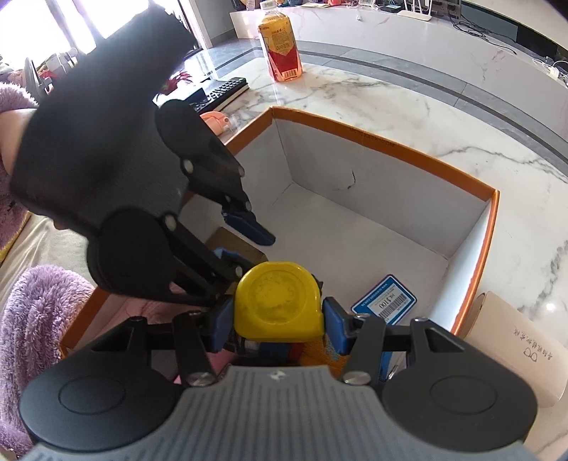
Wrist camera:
**How wide should I open the fingers to get around the rounded yellow tape measure at <277, 296>? Measure in mm. Answer in a sentence.**
I'd put it at 41 millimetres.

